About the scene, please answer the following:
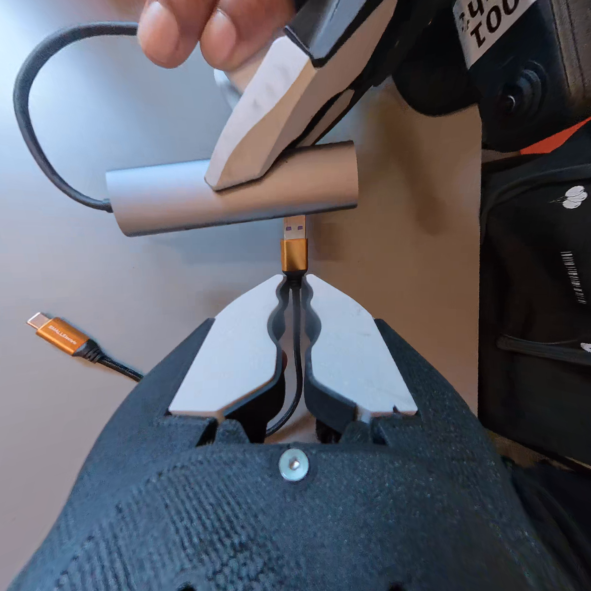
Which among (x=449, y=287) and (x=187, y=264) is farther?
(x=449, y=287)

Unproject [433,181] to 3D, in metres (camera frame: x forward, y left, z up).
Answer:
(0.251, -0.140, 0.115)

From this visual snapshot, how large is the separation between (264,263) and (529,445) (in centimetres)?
32.9

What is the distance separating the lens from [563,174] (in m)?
0.228

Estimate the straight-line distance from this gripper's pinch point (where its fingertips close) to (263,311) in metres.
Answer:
0.050

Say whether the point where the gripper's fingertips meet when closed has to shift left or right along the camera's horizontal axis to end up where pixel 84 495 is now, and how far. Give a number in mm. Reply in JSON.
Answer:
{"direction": "left", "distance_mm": 41}

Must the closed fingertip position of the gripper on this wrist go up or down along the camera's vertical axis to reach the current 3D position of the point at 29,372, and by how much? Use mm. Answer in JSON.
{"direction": "down", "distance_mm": 52}

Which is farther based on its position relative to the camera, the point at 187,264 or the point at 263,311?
the point at 187,264

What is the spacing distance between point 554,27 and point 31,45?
0.253 m

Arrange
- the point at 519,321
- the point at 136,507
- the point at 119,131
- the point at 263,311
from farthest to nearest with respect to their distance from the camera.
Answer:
the point at 519,321 → the point at 119,131 → the point at 263,311 → the point at 136,507

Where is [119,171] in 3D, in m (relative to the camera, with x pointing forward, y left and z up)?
(0.107, 0.076, 0.054)

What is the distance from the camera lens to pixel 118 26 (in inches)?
5.55

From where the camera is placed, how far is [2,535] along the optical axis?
133 millimetres

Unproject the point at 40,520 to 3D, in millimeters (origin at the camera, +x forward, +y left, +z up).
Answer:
(138, 143, -126)

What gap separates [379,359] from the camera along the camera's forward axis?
7.9 centimetres

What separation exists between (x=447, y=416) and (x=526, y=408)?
0.926 feet

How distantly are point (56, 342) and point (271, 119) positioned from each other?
0.520 ft

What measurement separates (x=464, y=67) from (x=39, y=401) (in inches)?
16.54

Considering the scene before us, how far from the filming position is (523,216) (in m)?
0.250

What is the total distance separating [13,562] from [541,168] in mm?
503

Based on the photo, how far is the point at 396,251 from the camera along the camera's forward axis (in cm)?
23.3

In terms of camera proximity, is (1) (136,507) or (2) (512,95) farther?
(2) (512,95)

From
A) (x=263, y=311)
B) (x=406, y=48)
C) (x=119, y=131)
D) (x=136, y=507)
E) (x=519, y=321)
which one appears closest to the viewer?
(x=136, y=507)

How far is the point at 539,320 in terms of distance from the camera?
23.8cm

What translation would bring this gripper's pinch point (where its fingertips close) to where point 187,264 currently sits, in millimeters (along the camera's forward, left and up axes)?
(23, 73, 12)

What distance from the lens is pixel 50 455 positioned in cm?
14.0

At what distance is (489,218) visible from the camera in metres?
0.275
